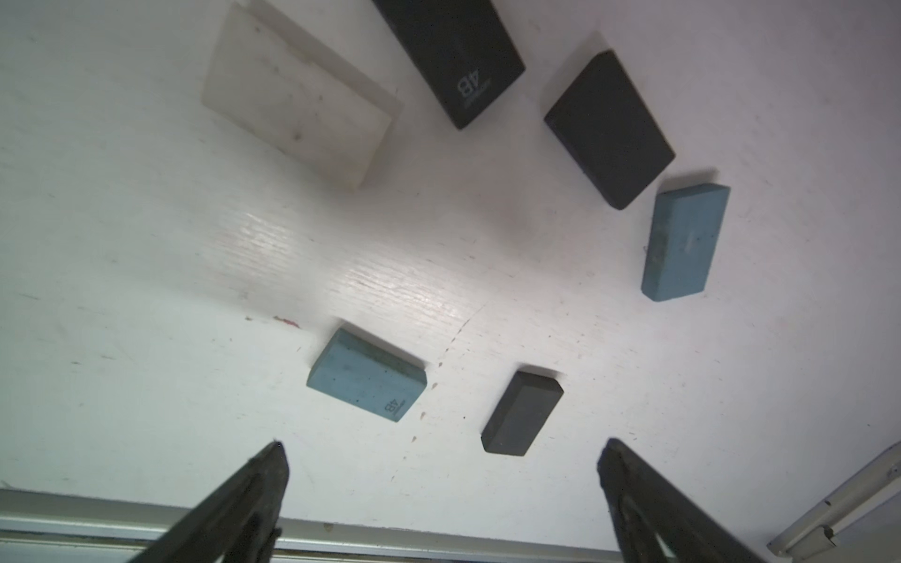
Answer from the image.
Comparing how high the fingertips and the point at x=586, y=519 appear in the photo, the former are higher.
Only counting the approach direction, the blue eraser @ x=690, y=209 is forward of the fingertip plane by 59mm.
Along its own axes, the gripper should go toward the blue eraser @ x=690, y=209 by 95mm to the right and 54mm up.
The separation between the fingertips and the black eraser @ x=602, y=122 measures 111mm.
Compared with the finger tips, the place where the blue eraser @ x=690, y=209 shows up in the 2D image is higher.
